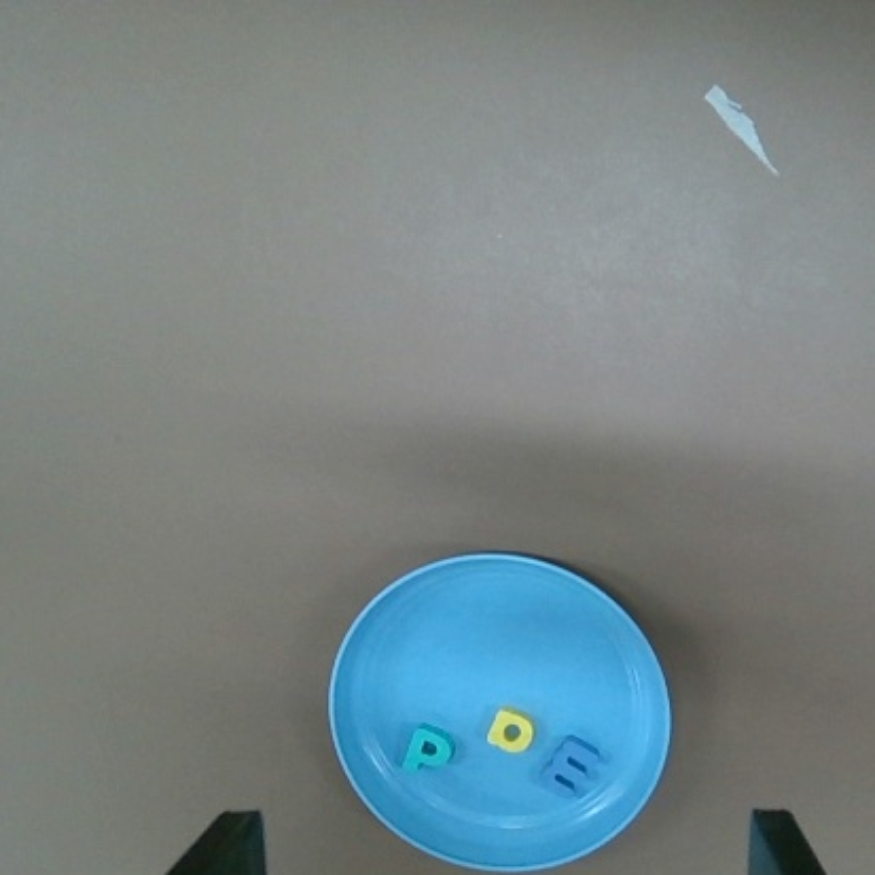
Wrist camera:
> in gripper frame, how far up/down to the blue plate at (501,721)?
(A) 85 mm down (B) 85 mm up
(A)
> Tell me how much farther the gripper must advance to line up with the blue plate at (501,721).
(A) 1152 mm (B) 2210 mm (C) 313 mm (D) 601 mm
(C)
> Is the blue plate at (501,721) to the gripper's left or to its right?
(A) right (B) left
(B)
